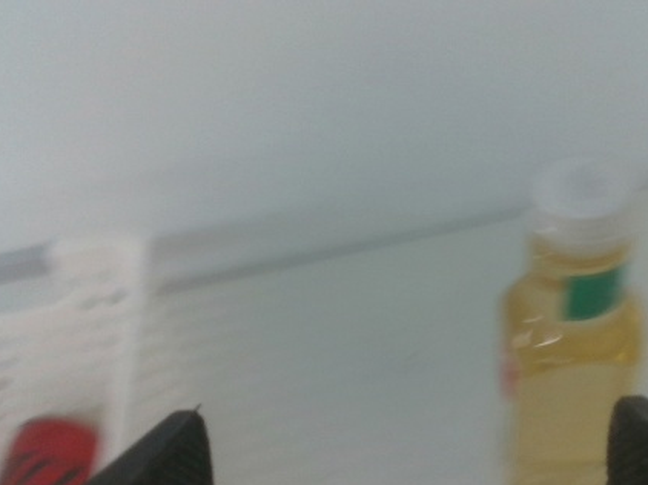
If I'm the end effector, what's the offset to the red can located at (40, 479) from my fingertips? Use a full sentence. -> Relative to the jaws and in their own frame, the red can located at (40, 479) is 19.6 centimetres left, 17.4 centimetres down and 22.5 centimetres forward.
How far ahead of the fingertips, along the gripper's axis, is the yellow bottle located at (568, 346)? Use a full sentence. -> In the pointing direction, the distance still to close between the jaws and the yellow bottle located at (568, 346) is 17.4 centimetres.
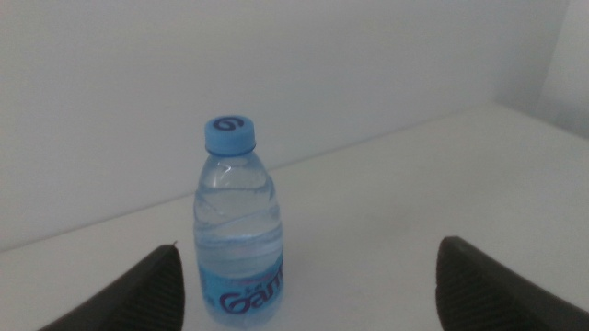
How far ahead of the fingertips, along the gripper's axis, is the bottle located at (237, 233)? Use a full sentence. -> In the pointing direction, the distance still to close between the jaws and the bottle located at (237, 233) is 14.7 centimetres.
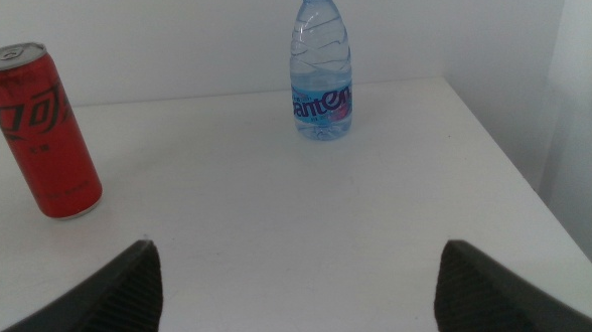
How far ahead of the fingertips, along the gripper's axis, is the can? Use a full sentence. -> In the pointing direction, the distance still to close between the jaws and the can is 24.9 centimetres.
